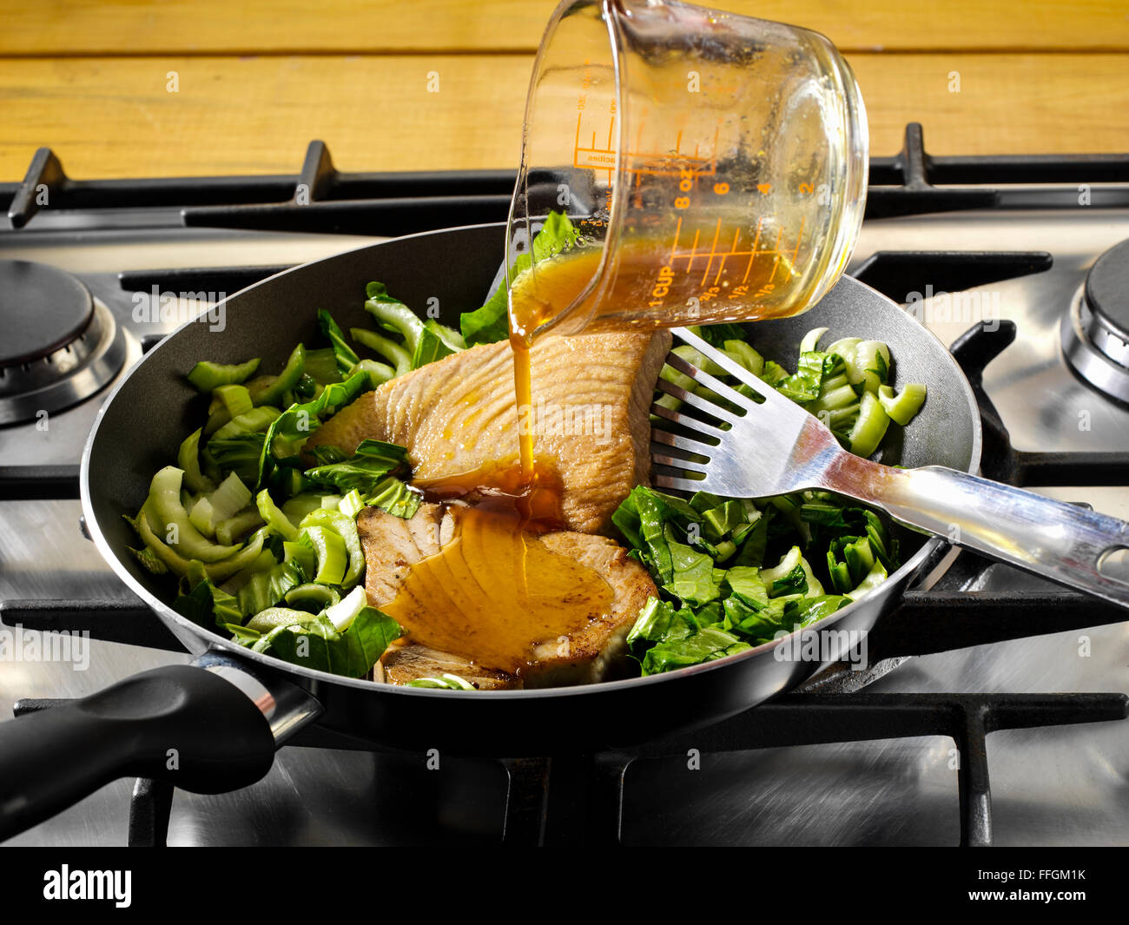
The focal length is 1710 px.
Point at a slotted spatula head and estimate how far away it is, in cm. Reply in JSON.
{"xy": [736, 433], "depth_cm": 57.0}
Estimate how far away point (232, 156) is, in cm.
78.8
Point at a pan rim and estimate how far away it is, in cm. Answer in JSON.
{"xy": [405, 690], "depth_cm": 45.7}
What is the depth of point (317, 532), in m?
0.56
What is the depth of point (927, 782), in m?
0.52
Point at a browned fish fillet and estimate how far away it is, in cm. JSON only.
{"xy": [486, 416], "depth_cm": 59.7}
